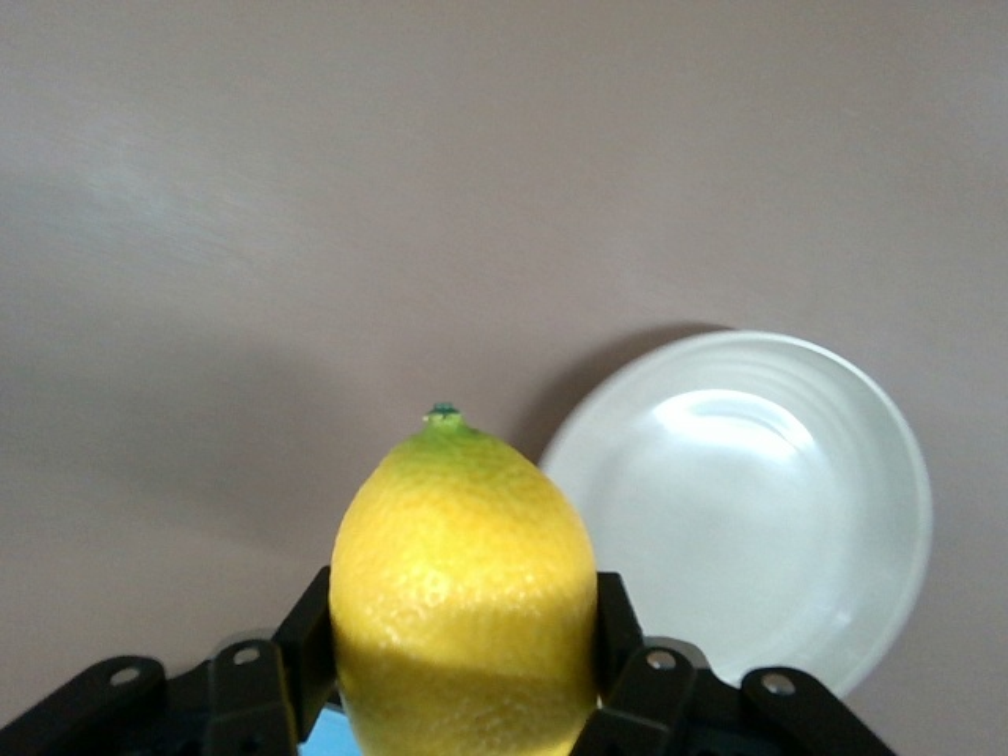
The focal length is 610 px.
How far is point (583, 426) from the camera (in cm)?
26.5
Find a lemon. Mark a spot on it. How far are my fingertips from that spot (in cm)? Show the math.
Where the fingertips would meet: at (470, 615), depth ~ 16.4 cm
Lemon: at (463, 578), depth ~ 11.8 cm
Ahead = object depth - fingertip depth = 11.8 - 16.4 = -4.6 cm
Right of the fingertips ~ 0.2 cm
Down from the fingertips ~ -2.5 cm
Distance = sqrt(ahead**2 + right**2 + down**2) = sqrt((-4.6)**2 + 0.2**2 + (-2.5)**2) = 5.2 cm
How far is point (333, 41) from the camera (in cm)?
24.6
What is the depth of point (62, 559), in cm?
25.6
